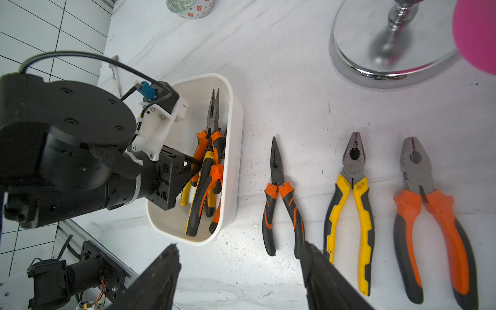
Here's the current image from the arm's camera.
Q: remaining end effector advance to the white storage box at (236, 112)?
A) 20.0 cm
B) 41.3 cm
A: A
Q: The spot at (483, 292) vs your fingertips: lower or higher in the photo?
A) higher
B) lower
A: B
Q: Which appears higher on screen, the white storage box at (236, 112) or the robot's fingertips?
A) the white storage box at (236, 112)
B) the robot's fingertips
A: A
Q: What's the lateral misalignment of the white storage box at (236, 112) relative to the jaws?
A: 0.9 cm to the left
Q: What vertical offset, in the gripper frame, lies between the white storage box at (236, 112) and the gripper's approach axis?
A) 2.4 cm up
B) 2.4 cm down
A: A
